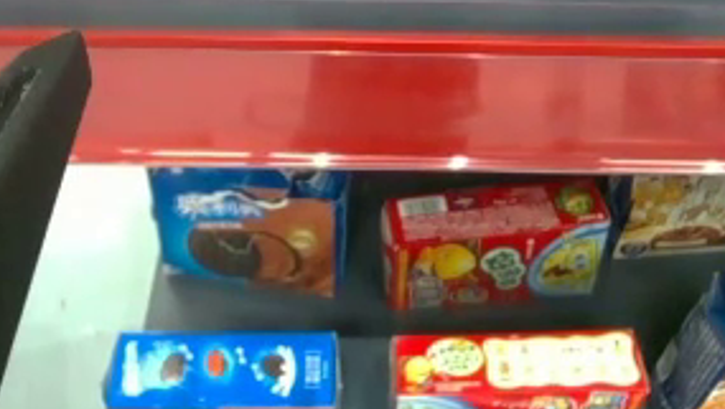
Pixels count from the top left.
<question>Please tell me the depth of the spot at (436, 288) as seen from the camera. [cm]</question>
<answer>Approximately 60.5 cm</answer>
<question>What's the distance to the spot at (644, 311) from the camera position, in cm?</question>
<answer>Approximately 62.3 cm</answer>
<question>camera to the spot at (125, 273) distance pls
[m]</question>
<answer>Approximately 1.284 m</answer>
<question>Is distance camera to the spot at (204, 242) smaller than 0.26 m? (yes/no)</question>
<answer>No</answer>
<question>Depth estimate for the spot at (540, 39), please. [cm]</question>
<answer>Approximately 22.6 cm</answer>
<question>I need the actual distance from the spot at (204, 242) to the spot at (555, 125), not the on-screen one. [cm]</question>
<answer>Approximately 41.2 cm</answer>
